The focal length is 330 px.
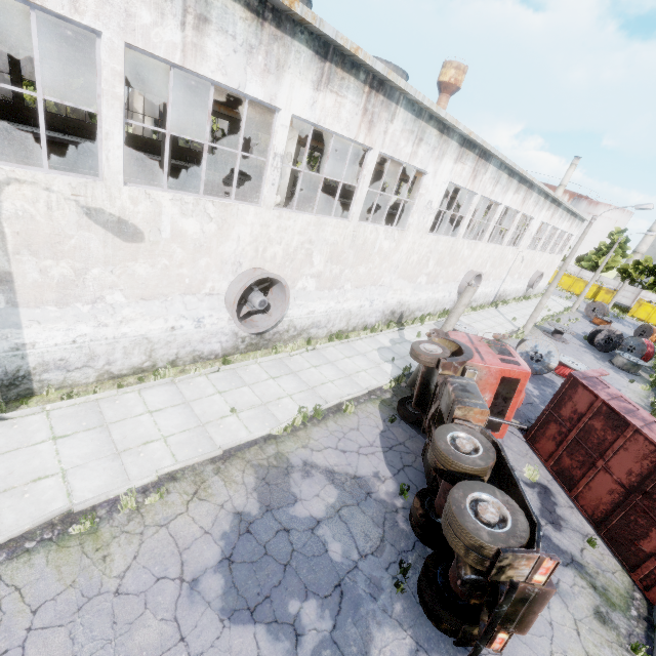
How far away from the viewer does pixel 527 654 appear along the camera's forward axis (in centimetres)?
625

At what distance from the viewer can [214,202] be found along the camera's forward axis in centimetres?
892

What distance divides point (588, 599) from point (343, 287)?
1194 centimetres

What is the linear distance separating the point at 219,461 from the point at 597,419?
11.2 meters

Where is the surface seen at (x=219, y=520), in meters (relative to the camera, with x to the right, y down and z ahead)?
(-2.26, 4.02, 6.87)

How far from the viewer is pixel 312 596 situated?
20.1ft

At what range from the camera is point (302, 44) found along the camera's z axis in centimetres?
842

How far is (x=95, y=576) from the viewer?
551 centimetres

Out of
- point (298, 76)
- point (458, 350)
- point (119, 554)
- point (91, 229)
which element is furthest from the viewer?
point (458, 350)

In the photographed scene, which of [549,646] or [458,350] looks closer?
[549,646]

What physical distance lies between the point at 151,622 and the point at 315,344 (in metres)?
10.4

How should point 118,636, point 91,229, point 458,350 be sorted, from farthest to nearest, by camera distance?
1. point 458,350
2. point 91,229
3. point 118,636

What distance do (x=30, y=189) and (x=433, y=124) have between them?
13300mm

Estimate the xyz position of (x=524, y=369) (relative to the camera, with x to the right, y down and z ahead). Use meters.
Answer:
(6.08, 1.29, 10.16)

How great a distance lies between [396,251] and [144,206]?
1120 cm

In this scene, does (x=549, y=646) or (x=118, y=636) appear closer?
(x=118, y=636)

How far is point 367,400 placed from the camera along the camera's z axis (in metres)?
12.0

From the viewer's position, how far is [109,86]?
21.1 ft

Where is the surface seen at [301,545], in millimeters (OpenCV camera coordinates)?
(-547, 4560, 6867)

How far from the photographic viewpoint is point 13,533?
221 inches

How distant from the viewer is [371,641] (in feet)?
18.9

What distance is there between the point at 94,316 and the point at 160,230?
9.01 feet

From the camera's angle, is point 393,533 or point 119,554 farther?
point 393,533
